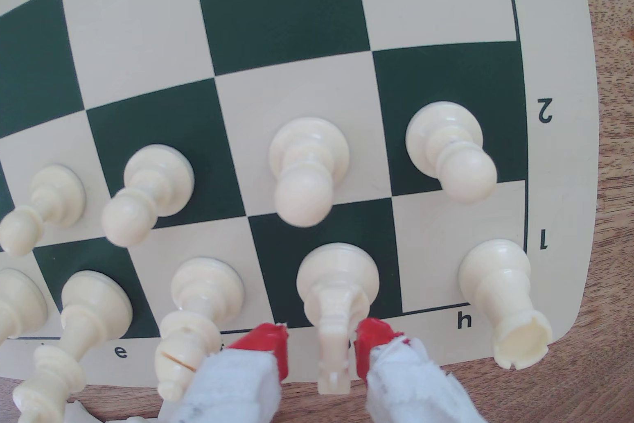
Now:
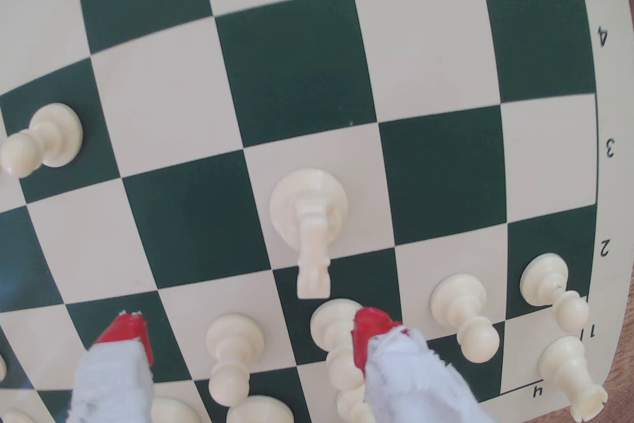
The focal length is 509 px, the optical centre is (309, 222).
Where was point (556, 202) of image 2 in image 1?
[451, 28]
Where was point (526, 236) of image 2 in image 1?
[407, 73]
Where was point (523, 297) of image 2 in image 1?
[417, 165]
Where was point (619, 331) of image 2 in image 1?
[587, 250]
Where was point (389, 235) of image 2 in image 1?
[211, 62]
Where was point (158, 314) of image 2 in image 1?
[1, 168]
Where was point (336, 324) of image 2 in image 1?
[146, 172]
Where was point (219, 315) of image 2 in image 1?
[47, 167]
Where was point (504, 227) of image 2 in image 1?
[370, 55]
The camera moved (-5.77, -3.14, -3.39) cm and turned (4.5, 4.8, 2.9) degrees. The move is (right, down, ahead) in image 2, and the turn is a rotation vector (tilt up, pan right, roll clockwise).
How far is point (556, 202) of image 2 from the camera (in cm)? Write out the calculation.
In image 1: (451, 28)
Lens distortion: too large to triangulate
Estimated depth ≈ 14.5 cm
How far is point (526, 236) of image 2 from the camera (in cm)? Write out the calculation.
In image 1: (407, 73)
Lens distortion: too large to triangulate
Estimated depth ≈ 14.9 cm
